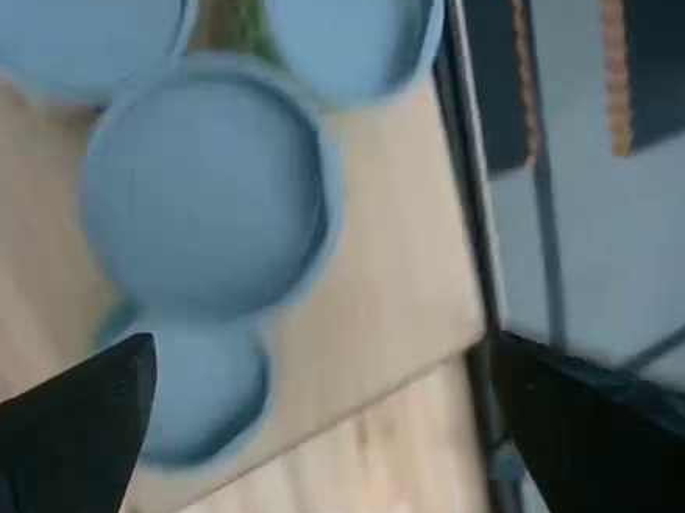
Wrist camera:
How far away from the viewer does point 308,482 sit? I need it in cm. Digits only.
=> 29.9
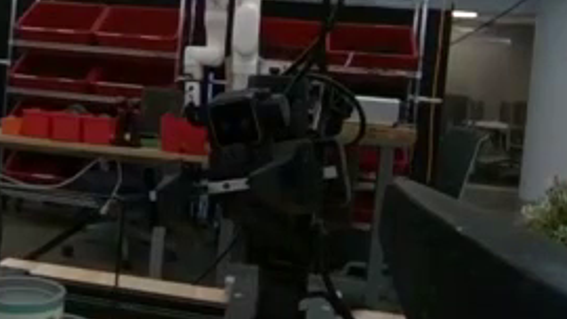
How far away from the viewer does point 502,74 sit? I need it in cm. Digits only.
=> 487.8
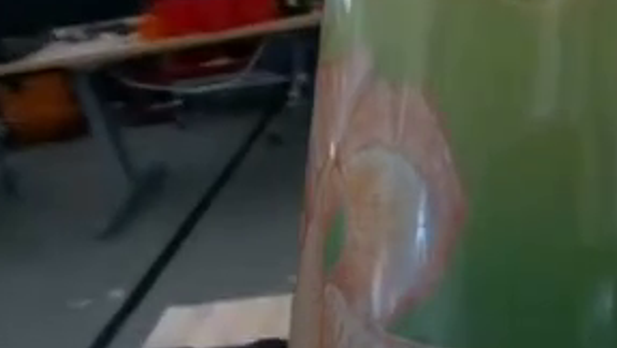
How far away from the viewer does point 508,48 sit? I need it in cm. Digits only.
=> 7.3
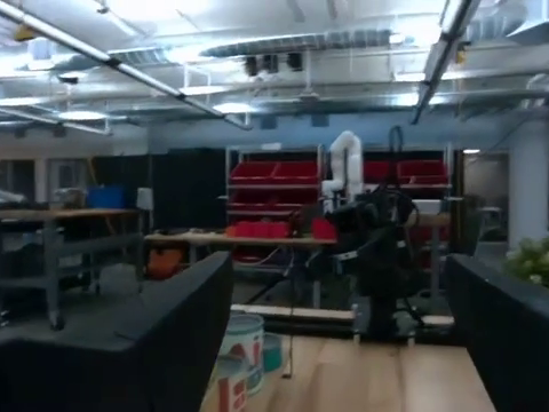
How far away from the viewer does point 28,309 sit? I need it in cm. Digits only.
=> 361.4
